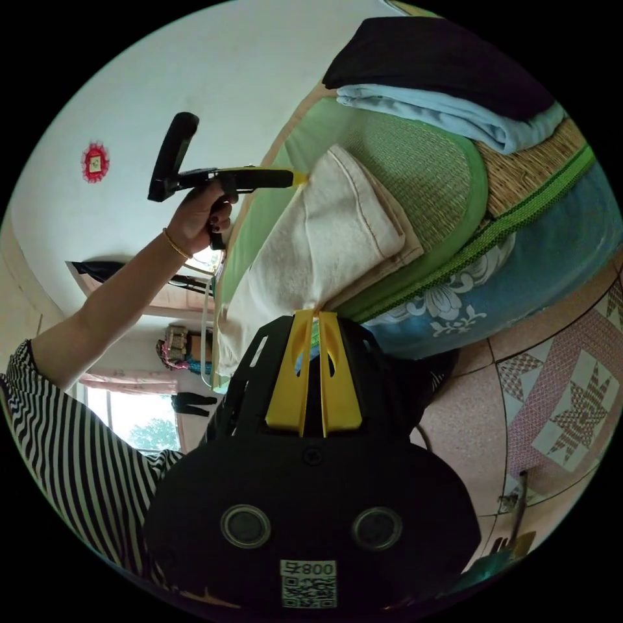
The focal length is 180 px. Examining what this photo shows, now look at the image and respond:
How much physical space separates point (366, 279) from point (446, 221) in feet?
0.38

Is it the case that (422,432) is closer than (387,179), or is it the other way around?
(387,179)

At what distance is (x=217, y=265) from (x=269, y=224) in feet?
4.46

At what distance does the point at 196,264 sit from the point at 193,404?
3440 millimetres

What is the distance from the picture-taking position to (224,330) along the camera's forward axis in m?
0.74

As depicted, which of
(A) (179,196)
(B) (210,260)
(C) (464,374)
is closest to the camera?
(C) (464,374)

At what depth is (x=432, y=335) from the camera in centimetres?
22.4

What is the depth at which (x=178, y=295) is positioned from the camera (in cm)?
233.2

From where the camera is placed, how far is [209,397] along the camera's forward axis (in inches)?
144.74

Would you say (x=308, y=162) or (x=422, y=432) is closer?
(x=308, y=162)

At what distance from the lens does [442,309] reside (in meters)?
0.18

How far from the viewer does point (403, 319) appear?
0.21 meters

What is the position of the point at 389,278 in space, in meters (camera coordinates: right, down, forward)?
(0.089, -0.046, 0.197)

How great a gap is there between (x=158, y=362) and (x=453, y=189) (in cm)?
487.6

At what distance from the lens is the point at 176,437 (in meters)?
2.96

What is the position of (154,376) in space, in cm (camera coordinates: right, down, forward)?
(-352.3, 129.6, 300.4)

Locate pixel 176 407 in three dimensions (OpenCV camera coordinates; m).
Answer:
(-3.029, 1.996, 3.099)

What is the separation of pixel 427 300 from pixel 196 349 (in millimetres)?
3893

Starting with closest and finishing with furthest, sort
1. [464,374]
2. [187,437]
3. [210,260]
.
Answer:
[464,374] < [210,260] < [187,437]

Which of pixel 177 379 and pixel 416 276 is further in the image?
pixel 177 379

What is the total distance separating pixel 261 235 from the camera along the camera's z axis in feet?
2.26

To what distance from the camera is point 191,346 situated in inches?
121.85

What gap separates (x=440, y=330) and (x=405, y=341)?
5.6cm
